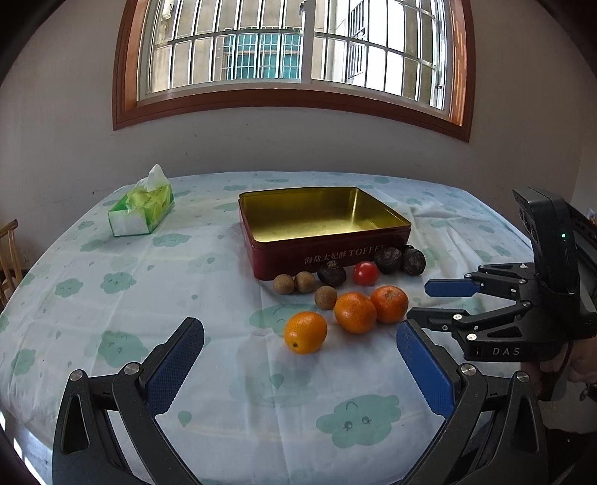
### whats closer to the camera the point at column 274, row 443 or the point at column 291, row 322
the point at column 274, row 443

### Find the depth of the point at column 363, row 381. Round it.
17 cm

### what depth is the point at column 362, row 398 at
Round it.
16 cm

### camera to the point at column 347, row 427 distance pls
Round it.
13 cm

